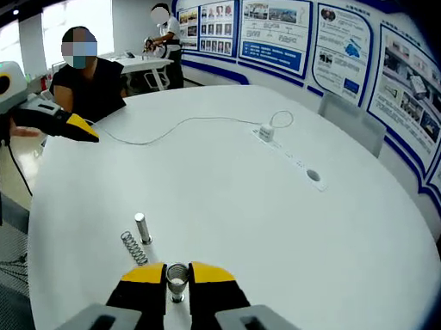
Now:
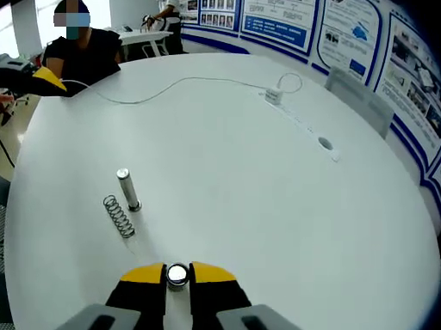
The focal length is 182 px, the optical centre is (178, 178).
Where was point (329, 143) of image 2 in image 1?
[317, 174]
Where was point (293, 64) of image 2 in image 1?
[289, 89]
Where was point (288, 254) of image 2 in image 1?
[272, 277]
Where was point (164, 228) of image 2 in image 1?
[171, 257]
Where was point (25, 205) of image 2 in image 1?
[46, 235]
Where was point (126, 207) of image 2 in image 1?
[139, 241]
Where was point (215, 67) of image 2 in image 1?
[214, 103]
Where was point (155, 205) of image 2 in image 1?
[163, 240]
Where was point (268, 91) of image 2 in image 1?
[261, 129]
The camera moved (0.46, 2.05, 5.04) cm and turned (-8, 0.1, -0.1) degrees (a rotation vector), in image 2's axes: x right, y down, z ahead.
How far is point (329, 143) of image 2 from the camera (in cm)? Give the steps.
Match in image 1: (317, 174)
Lens distortion: too large to triangulate
Depth ≈ 29.6 cm
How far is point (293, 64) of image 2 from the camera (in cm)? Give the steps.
Match in image 1: (289, 89)
Lens distortion: too large to triangulate
Depth ≈ 155.1 cm
